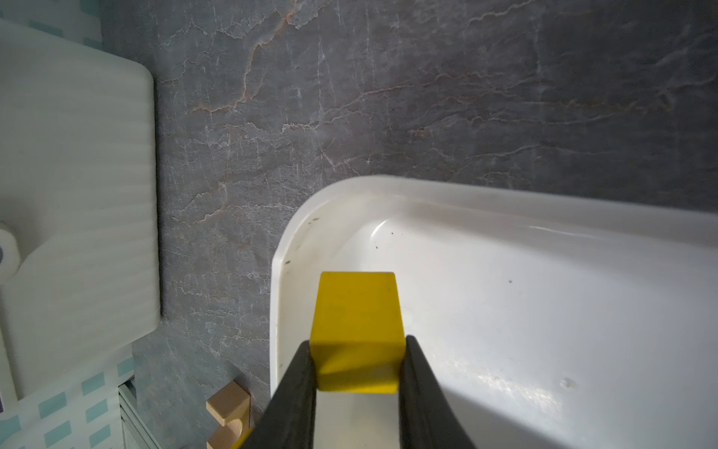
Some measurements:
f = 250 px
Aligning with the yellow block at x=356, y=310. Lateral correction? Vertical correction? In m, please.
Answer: 0.000 metres to the right, 0.020 metres up
